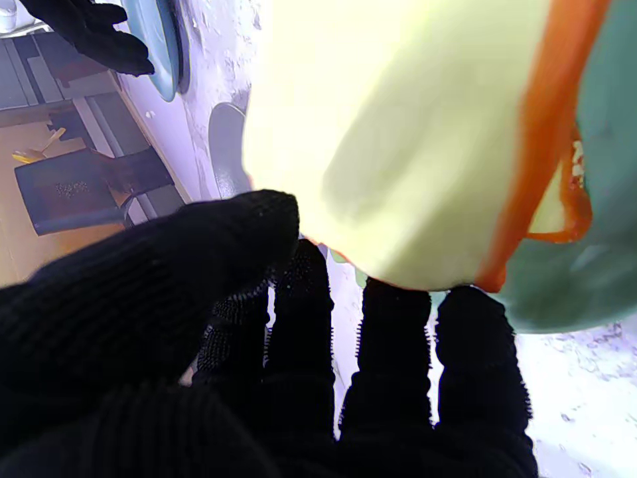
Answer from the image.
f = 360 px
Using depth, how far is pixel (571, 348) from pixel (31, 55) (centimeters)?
126.9 cm
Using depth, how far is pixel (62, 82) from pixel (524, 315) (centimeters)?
112.2 cm
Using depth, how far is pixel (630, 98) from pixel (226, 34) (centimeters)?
29.3 cm
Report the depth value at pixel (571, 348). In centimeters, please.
14.2 cm
